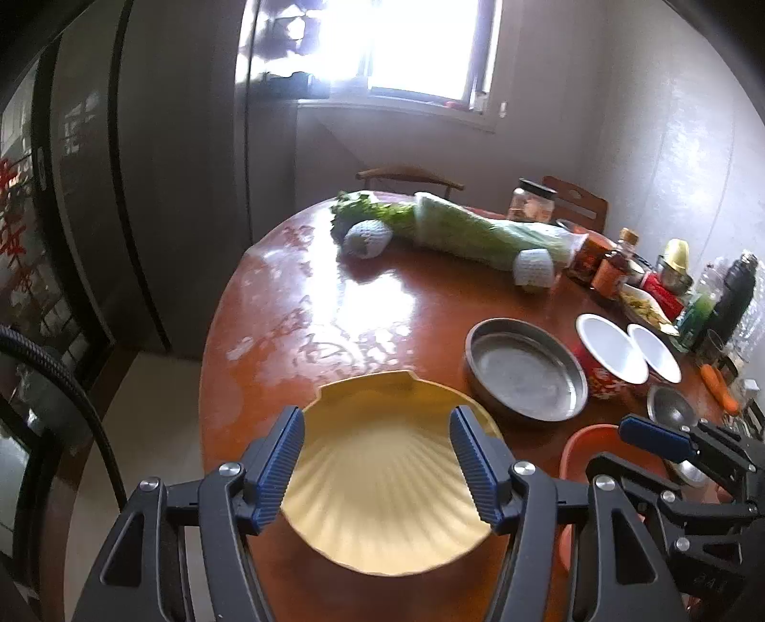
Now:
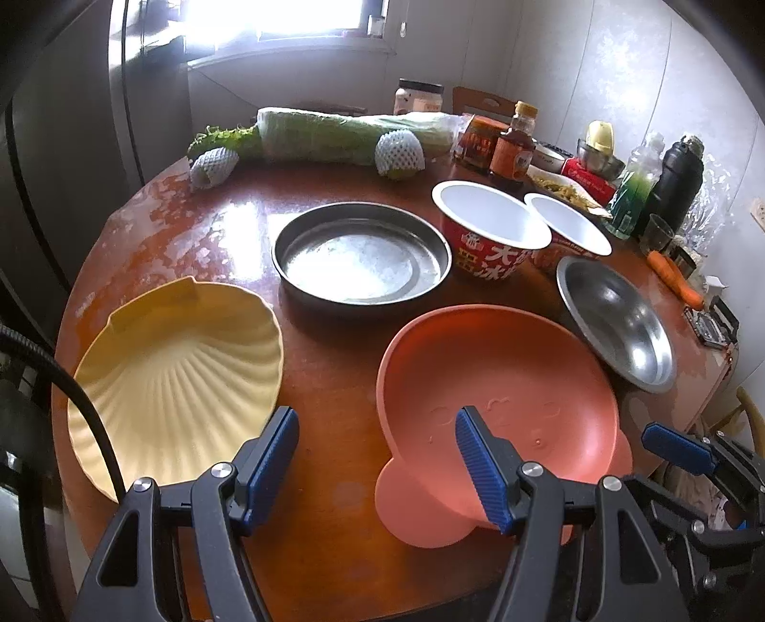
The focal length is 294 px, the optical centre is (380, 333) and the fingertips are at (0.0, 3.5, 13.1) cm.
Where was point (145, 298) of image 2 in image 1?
[358, 380]
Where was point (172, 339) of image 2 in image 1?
[381, 423]
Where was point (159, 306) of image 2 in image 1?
[369, 389]
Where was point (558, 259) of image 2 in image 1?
[648, 386]
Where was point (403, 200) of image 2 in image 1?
[530, 310]
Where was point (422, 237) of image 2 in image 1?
[563, 362]
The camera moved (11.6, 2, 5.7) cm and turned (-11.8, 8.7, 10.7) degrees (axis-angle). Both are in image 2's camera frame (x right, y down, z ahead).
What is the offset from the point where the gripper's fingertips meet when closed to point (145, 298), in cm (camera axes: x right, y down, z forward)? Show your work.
Match in image 1: (358, 380)
Lens distortion: too large to triangulate
Depth by eye ~ 15.2 cm
Right of the camera ~ -16.0 cm
Down from the camera ~ -2.4 cm
From the fingertips = (right, down, depth) - fingertips = (-16.0, -2.4, 15.2) - (0.0, 3.5, 13.1) = (-16.0, -5.9, 2.1) cm
Would the fingertips close on that exact spot? no
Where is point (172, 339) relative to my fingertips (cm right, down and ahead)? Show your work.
Match in image 1: (381, 423)
Lens distortion: too large to triangulate
Depth by eye ~ 15.9 cm
Right of the camera ~ -13.8 cm
Down from the camera ~ 0.4 cm
From the fingertips = (right, down, depth) - fingertips = (-13.8, 0.4, 15.9) - (0.0, 3.5, 13.1) = (-13.8, -3.1, 2.8) cm
Would the fingertips close on that exact spot? no
